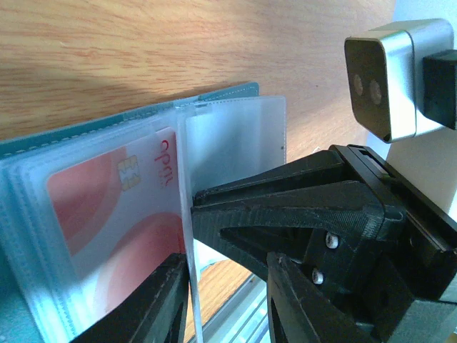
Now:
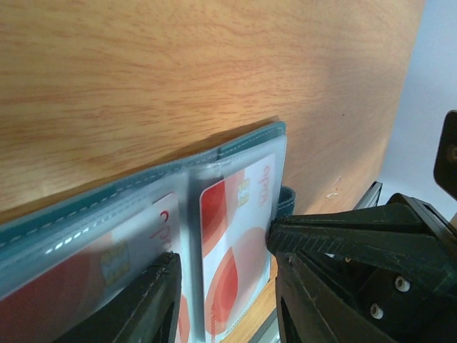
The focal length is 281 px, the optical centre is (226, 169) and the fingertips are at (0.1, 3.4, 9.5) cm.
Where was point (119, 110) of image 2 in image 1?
[104, 52]
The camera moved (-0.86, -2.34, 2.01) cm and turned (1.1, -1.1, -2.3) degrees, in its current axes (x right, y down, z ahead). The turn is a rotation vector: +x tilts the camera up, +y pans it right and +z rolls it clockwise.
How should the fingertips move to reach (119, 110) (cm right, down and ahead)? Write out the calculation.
In image 1: (104, 52)
Lens distortion: small
Without the rotation = (104, 52) rotated by (-1.1, 1.1, 2.3) degrees = (116, 55)
Disparity in y = 55 − 110 = -55 px
Pixels from centre = 55 − 169 = -114 px
Depth = (focal length × move down − pixels from centre × move ahead) ÷ disparity = (281 × (-2.34) − (-114) × 2.01) ÷ (-55) = (-657.54 − (-229.14)) ÷ (-55) = -428.4 ÷ (-55) = 7.8 cm
Right of the camera = (x − centre x) × depth ÷ focal length = (119 − 226) × 7.8 ÷ 281 = -3.0 cm
Down from the camera = (y − centre y) × depth ÷ focal length = (110 − 169) × 7.8 ÷ 281 = -1.6 cm
Offset = (right, down, depth) − fingertips = (-3.0, -1.6, 7.8) − (0.1, 3.4, 9.5) = (-3.1, -5.0, -1.7) cm
If I closed now, would that point be between the fingertips? no
